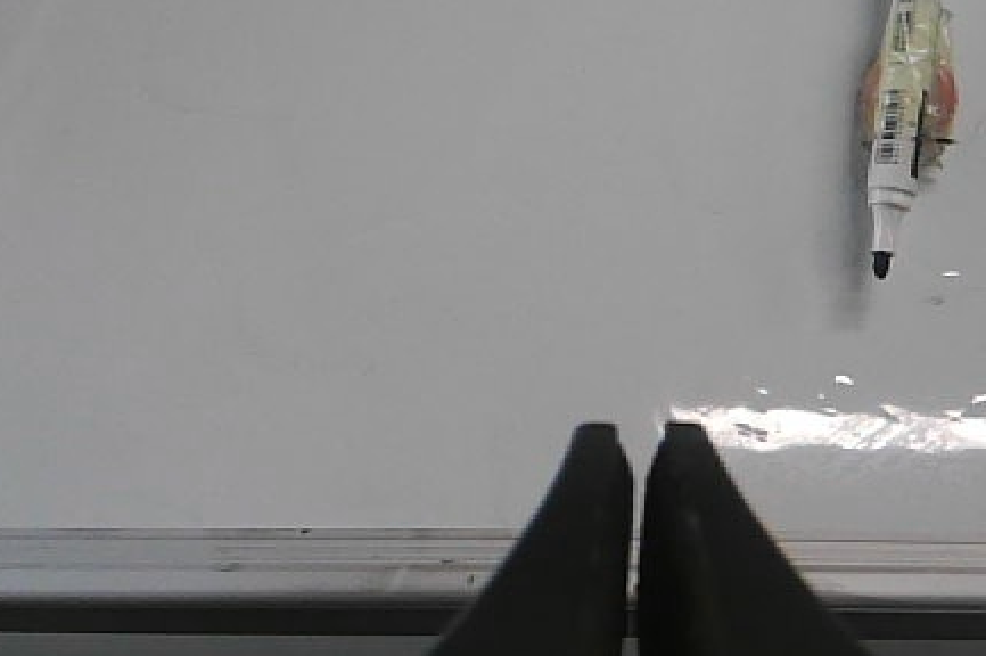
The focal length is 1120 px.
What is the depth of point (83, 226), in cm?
33.9
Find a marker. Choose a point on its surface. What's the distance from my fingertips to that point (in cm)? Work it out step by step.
Where the fingertips would meet: pixel (637, 503), depth ≈ 11.6 cm
Marker: pixel (916, 12), depth ≈ 34.0 cm
Forward = object depth - fingertip depth = 34.0 - 11.6 = 22.4 cm
Right of the fingertips ≈ 8.4 cm
Down from the fingertips ≈ -8.5 cm
Distance = sqrt(forward^2 + right^2 + down^2) = sqrt(22.4^2 + 8.4^2 + (-8.5)^2) = 25.4 cm
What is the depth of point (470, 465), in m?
0.33
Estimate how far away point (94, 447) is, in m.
0.32
